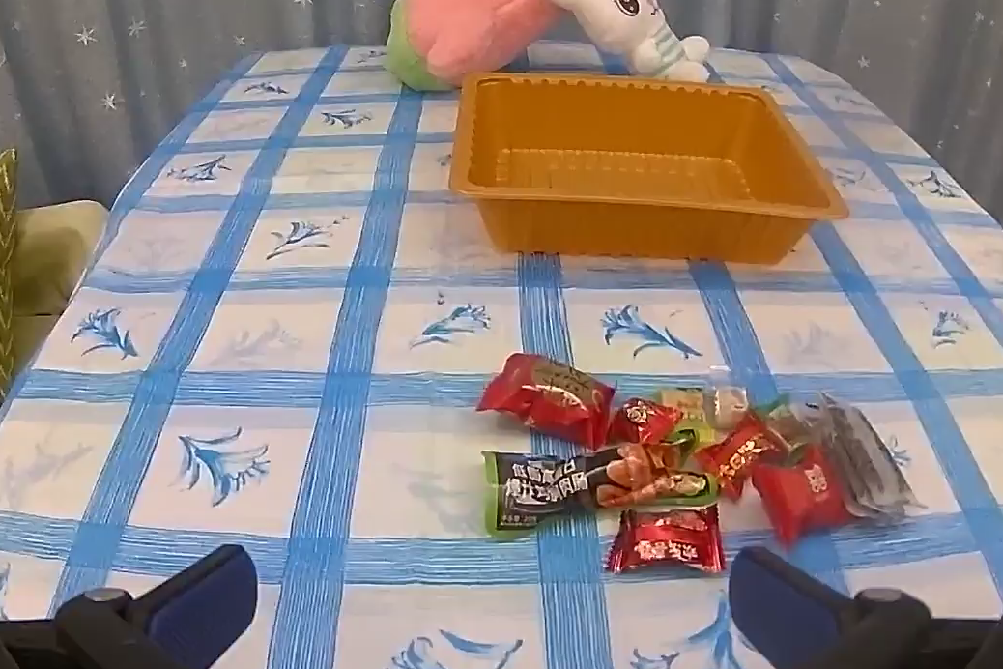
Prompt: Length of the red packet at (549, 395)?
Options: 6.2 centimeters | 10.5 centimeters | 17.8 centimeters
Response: 6.2 centimeters

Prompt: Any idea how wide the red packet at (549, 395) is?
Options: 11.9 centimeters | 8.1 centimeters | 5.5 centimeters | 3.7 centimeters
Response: 3.7 centimeters

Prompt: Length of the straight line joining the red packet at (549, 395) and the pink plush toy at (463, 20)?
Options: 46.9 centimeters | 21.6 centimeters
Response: 46.9 centimeters

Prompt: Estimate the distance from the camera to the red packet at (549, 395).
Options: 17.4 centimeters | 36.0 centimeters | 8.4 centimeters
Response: 36.0 centimeters

